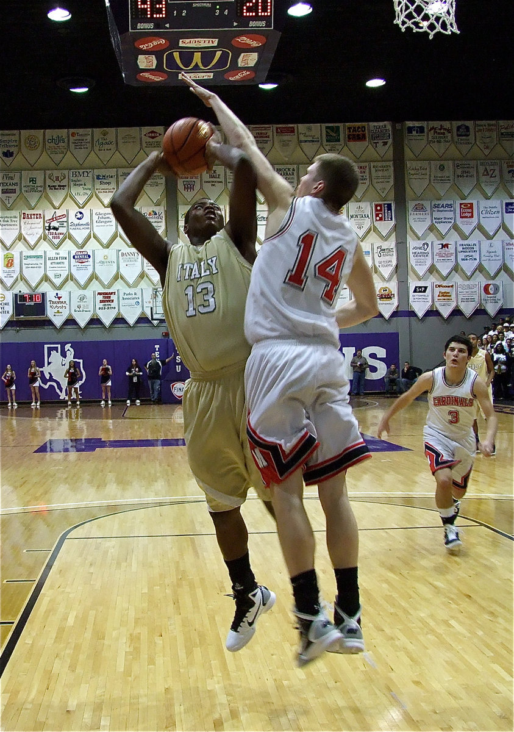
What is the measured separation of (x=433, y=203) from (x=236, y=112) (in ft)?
21.2

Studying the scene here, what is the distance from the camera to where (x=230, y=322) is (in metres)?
2.90

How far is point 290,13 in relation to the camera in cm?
1267

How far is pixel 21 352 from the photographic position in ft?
66.2

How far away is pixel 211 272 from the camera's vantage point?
116 inches

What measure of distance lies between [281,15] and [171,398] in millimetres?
14172

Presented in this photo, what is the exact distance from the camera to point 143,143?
20.3 m

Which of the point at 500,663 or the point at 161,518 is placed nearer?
the point at 500,663

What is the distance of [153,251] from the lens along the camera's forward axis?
123 inches

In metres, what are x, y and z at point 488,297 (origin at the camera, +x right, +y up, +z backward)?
(6.91, 2.05, -20.44)

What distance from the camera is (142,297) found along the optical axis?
66.3ft

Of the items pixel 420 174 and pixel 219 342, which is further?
pixel 420 174

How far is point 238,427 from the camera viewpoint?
2934 millimetres

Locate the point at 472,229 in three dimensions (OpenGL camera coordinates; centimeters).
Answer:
(648, 411, -2052)

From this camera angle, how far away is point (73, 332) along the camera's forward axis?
801 inches

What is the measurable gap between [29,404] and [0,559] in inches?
626

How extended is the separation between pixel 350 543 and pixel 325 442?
39 cm

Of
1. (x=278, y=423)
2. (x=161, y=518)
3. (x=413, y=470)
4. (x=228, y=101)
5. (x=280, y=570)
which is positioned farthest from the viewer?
(x=228, y=101)

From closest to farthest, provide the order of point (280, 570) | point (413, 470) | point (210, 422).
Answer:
point (210, 422) → point (280, 570) → point (413, 470)

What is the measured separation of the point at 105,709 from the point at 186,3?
6.50 metres

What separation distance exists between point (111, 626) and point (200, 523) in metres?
2.23

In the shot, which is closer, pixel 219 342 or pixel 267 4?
pixel 219 342

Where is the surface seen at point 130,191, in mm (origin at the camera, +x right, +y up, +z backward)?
(-546, 755, -2955)
